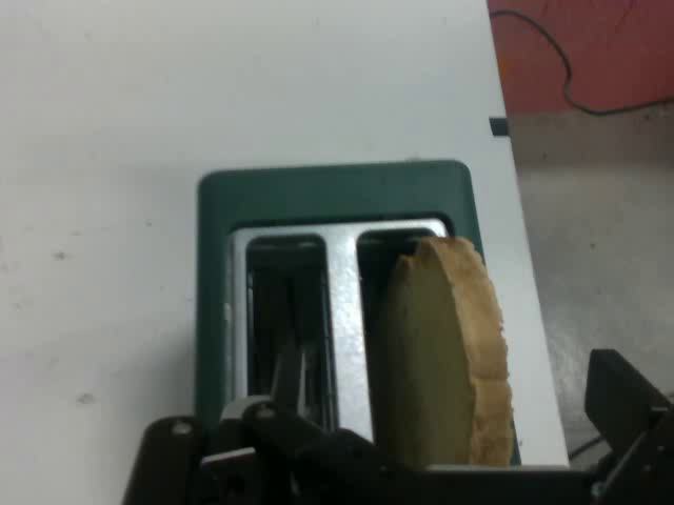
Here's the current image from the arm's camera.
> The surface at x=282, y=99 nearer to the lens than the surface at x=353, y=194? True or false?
false
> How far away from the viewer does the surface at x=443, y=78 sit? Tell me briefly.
The z-distance from the camera to the surface at x=443, y=78 is 51.7 cm.
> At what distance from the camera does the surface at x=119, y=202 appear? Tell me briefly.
The surface at x=119, y=202 is at a depth of 46.5 cm.
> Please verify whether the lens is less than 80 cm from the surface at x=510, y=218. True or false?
true
